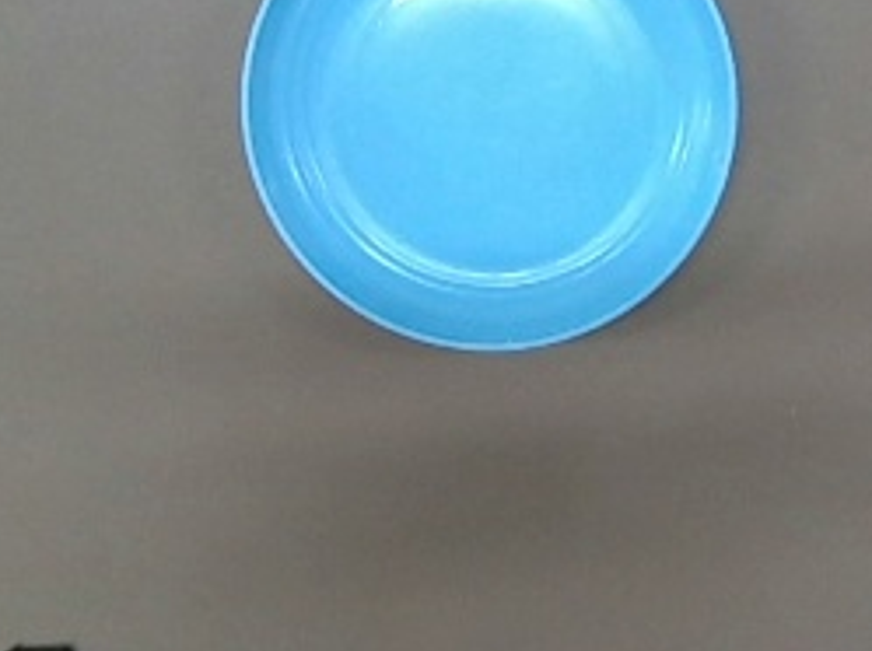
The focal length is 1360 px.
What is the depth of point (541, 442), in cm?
58.3
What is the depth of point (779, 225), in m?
0.572
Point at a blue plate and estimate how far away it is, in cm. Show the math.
Location: (485, 78)
Endpoints: (243, 105), (737, 105)
Span in the image = 737 − 243 = 494 px
True span ≈ 19.6 cm
Distance = focal length × true span / span in the image = 1360 × 19.6 / 494 = 54.0 cm
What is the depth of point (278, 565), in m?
0.590
